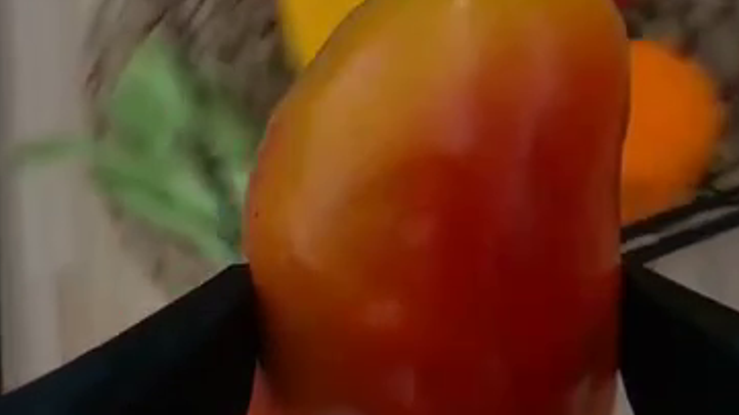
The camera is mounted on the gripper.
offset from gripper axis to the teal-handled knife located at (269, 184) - Not found.
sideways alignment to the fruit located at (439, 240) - Left by 0.3 cm.
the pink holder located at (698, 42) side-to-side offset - Can't see any pink holder.
